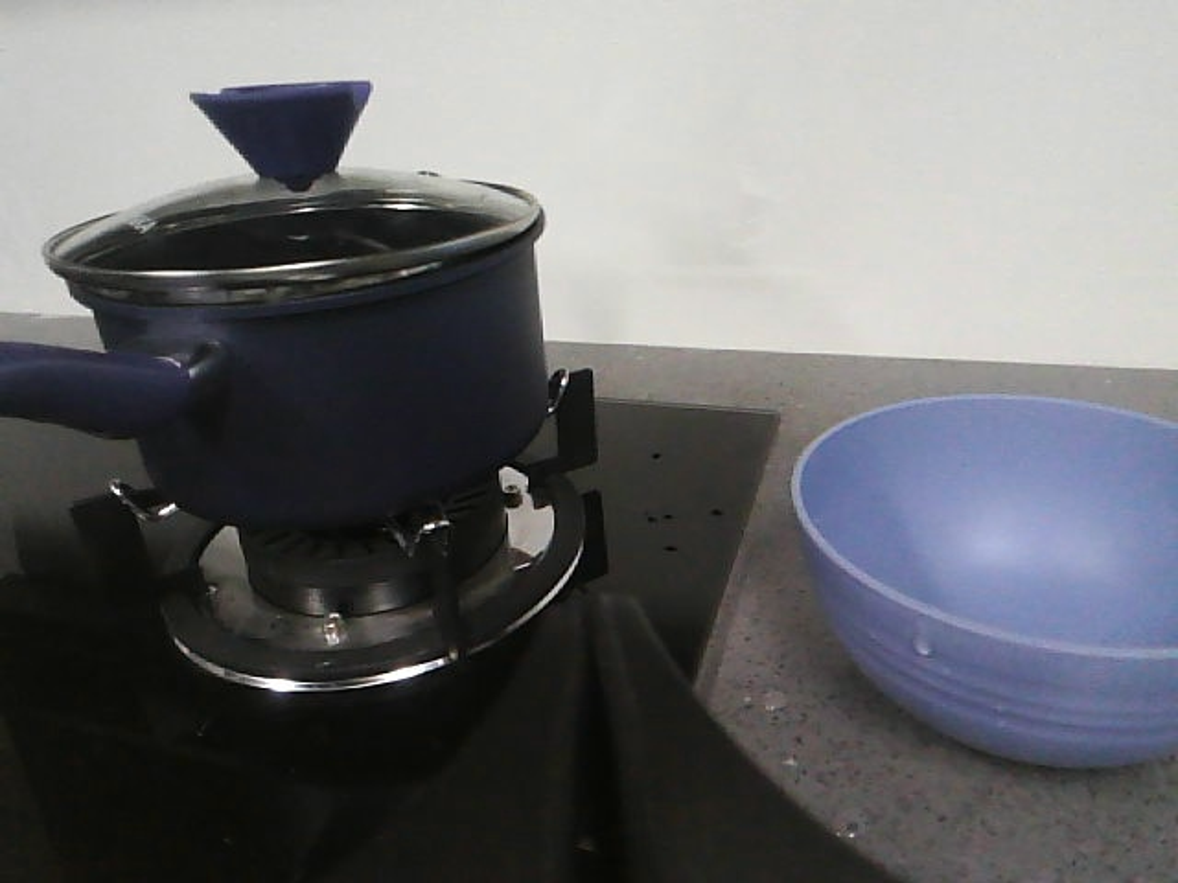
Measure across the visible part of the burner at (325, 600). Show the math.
Actual size ≈ 16.2 cm
Edges: (171, 633), (580, 548)
Size in the image = √((580 - 171)² + (633 - 548)²) = 418 px
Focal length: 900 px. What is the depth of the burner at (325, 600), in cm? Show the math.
Distance = focal length · actual size / size in the image = 900 · 16.2 / 418 = 34.9 cm
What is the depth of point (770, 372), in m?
0.56
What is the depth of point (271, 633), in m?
0.34
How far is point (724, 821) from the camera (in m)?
0.07
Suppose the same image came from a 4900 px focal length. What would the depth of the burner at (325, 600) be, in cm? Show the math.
Distance = focal length · actual size / size in the image = 4900 · 16.2 / 418 = 189.9 cm
